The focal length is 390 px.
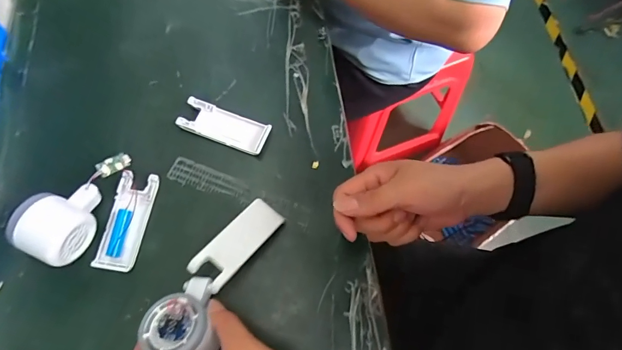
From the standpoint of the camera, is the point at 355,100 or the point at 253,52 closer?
the point at 253,52

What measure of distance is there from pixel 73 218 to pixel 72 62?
22.4cm

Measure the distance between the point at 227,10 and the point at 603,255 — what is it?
1.629 ft

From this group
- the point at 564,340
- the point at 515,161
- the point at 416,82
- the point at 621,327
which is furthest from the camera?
the point at 416,82

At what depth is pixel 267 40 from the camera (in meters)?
0.518

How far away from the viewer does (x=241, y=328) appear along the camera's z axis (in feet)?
1.112

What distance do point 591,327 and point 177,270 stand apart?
367 mm

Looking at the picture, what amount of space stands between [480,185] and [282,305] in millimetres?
224

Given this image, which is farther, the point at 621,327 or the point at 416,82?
the point at 416,82

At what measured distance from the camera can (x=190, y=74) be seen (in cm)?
49.6

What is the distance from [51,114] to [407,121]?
42.64 inches

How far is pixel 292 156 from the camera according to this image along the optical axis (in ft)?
1.496

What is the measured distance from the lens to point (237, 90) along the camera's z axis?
48.7 cm

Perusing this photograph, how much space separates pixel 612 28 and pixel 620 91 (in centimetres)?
28.3

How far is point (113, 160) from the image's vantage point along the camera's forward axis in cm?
41.6

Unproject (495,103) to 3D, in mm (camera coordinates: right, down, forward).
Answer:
(661, -257, 1414)

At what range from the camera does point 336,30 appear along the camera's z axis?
666mm

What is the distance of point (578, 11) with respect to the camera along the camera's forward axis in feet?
5.040

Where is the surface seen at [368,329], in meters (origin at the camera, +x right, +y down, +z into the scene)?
(0.057, 0.155, 0.394)

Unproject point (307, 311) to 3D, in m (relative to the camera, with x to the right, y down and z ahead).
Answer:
(-0.003, 0.138, 0.399)

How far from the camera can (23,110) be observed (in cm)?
46.4

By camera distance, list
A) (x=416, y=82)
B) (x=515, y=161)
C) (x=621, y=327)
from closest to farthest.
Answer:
1. (x=621, y=327)
2. (x=515, y=161)
3. (x=416, y=82)

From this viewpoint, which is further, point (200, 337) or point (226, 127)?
point (226, 127)
